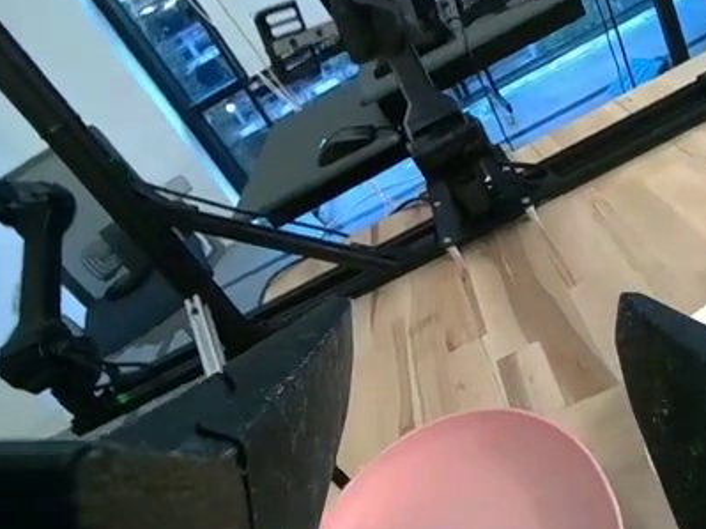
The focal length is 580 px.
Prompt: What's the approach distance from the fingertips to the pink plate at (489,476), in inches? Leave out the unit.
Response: 6.9

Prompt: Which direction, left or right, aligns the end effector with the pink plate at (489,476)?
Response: right

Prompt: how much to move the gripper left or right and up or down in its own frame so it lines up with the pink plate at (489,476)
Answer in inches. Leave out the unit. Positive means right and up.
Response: (0.9, -8.3)

